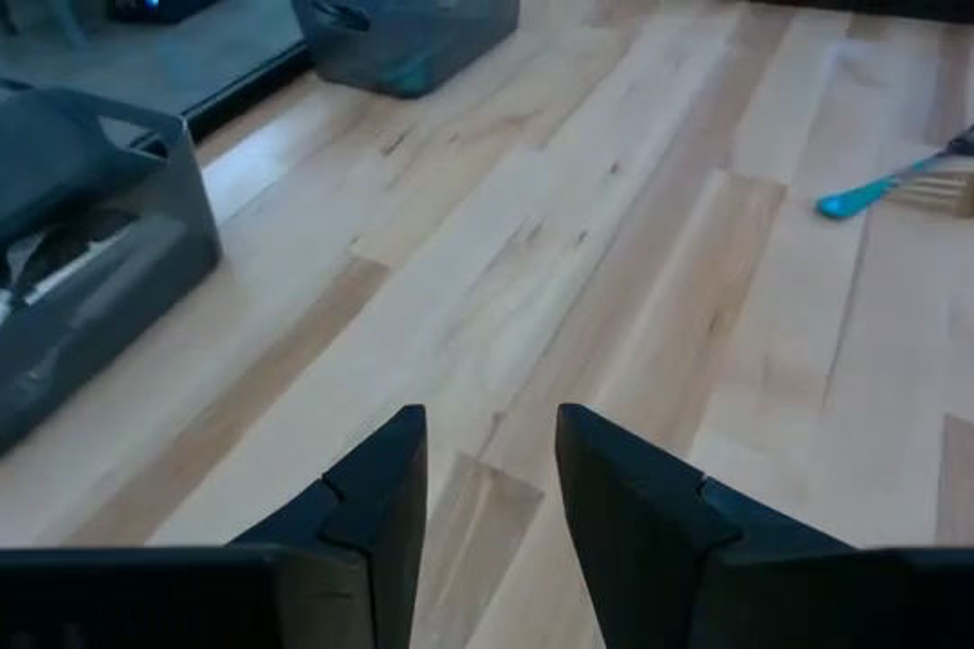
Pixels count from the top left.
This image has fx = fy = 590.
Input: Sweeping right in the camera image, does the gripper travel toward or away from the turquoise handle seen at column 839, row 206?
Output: toward
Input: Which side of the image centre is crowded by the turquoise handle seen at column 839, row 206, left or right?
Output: right
